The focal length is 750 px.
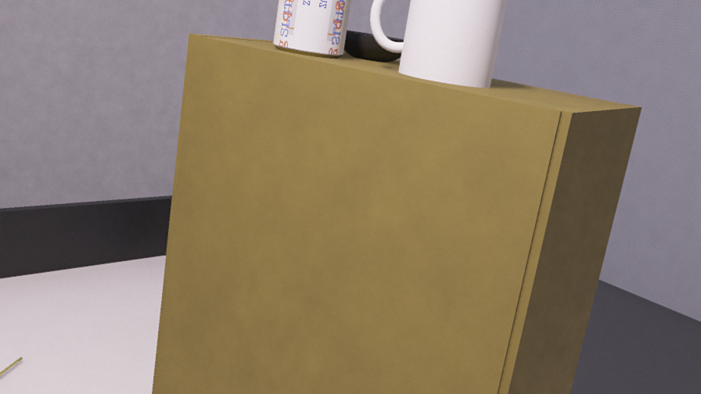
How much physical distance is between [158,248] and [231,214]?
0.903 meters

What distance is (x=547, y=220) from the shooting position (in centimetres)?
61.5

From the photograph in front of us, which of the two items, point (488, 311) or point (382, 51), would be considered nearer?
point (488, 311)

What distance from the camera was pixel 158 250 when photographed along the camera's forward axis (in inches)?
64.91

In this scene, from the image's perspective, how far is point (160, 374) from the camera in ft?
2.917

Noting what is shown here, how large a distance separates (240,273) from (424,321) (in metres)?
0.220

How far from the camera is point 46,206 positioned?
144.4 cm

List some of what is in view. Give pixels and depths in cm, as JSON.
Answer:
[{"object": "bowl", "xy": [368, 47], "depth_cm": 82.2}]

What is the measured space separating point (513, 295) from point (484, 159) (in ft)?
0.385

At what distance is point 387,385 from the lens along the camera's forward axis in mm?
715

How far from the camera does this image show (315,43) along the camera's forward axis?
29.82 inches

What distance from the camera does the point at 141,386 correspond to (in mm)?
1118

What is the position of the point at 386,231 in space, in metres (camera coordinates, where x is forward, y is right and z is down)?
(0.695, 0.034, 0.031)

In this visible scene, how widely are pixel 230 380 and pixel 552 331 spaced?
0.350m

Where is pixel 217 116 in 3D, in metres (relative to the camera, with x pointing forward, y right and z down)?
(0.792, -0.140, -0.084)

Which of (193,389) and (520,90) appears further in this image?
(193,389)

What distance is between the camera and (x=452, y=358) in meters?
0.674

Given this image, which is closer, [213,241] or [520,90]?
[520,90]
